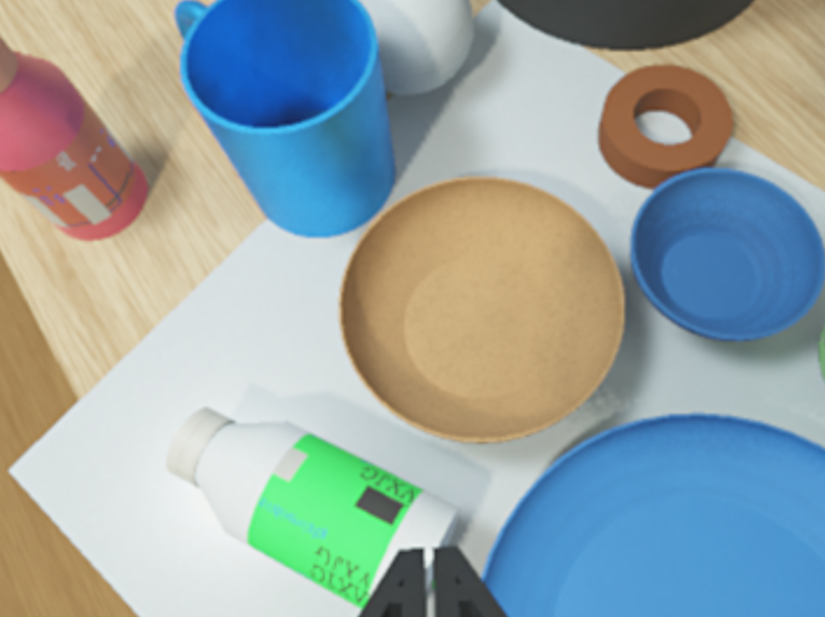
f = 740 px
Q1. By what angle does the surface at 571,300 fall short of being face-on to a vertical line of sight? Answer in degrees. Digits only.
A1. 36

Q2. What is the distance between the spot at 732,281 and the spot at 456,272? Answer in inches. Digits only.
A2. 5.0

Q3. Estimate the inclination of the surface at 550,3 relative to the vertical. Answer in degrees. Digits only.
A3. 4

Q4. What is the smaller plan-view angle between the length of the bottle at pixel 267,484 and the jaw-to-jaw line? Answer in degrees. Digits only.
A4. 29

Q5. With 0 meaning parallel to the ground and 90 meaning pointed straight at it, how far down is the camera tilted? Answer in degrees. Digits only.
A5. 68

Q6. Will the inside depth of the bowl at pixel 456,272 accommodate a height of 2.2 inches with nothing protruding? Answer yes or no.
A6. no

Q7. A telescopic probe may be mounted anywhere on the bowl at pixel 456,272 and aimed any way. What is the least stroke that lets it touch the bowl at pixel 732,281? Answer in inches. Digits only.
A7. 0.3

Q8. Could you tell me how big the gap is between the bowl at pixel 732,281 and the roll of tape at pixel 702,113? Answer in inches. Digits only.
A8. 0.4

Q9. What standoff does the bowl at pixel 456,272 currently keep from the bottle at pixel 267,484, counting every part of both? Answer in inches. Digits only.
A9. 0.8

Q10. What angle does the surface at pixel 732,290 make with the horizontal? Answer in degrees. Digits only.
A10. 0

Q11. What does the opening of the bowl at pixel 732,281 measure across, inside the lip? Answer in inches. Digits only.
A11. 3.0

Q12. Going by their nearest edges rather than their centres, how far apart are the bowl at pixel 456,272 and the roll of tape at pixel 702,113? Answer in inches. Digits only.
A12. 1.8

